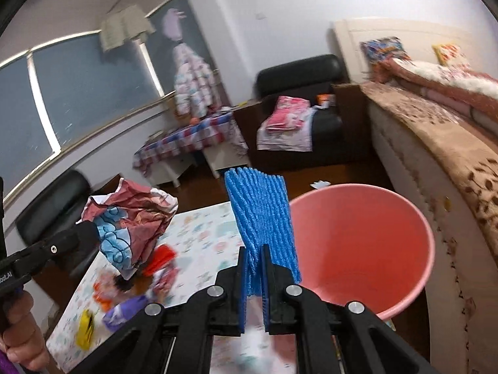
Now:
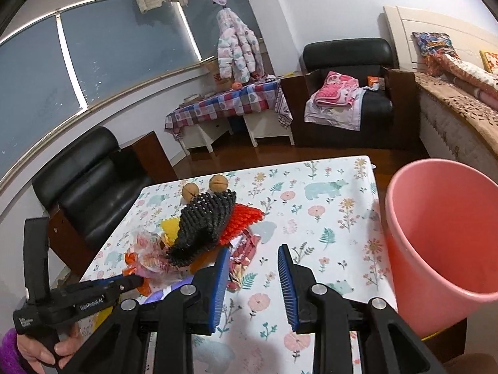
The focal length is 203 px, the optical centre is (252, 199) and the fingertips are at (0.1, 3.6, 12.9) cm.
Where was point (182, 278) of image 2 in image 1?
[129, 301]
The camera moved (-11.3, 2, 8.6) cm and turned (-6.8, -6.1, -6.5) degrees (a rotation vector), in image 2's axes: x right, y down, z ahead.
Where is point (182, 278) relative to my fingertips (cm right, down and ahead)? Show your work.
Match in image 1: (129, 301)
Lens distortion: too large to triangulate
Depth by eye ≈ 22.2 cm
Right of the camera ≈ -8.5 cm
Down from the camera ≈ 9.5 cm
From the fingertips = (right, down, depth) - fingertips = (-8.5, 9.5, 22.2) - (0.1, 3.6, 12.9) = (-8.6, 5.9, 9.3) cm
If I closed now, would that point be between the fingertips? no
